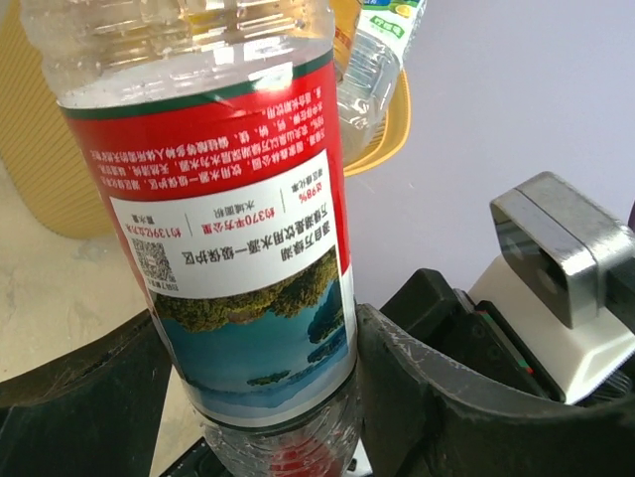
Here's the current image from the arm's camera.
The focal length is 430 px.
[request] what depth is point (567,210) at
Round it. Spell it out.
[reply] Fifteen centimetres
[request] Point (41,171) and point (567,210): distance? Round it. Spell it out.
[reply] Thirty-seven centimetres
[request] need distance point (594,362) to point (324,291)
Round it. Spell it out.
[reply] Twelve centimetres
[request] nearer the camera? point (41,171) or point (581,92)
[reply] Point (41,171)
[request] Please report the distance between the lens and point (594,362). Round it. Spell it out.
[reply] Sixteen centimetres
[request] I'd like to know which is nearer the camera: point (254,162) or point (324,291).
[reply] Point (254,162)
